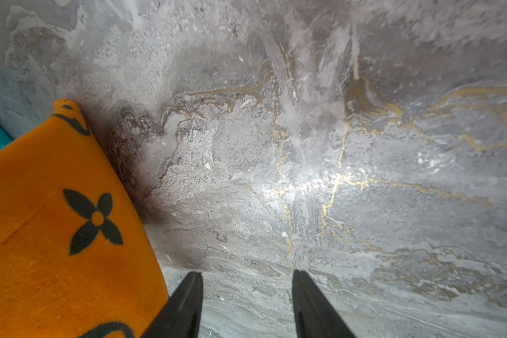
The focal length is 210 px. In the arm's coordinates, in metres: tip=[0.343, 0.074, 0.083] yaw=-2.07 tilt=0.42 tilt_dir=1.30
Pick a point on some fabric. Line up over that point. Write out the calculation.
Fabric: at (66, 287)
Going straight down, the gripper lands at: (293, 187)
Gap right in the picture ~ -0.149 m
Gap up in the picture ~ -0.070 m
Picture right, in the arm's axes = (cos(yaw), sin(yaw)) = (cos(-2.07), sin(-2.07)) = (-0.479, -0.878)
Picture up, in the arm's axes = (-sin(yaw), cos(yaw)) = (0.878, -0.479)
Move = gap right * picture right + gap up * picture up = -0.149 * (-0.479, -0.878) + (-0.070) * (0.878, -0.479) = (0.010, 0.164) m
Target = tip + move = (0.343, 0.074) + (0.010, 0.164) = (0.353, 0.238) m
Length of the move = sqrt(0.010**2 + 0.164**2) = 0.164 m
Lined up to begin with (within 0.02 m)? 0.164 >= 0.02, so no
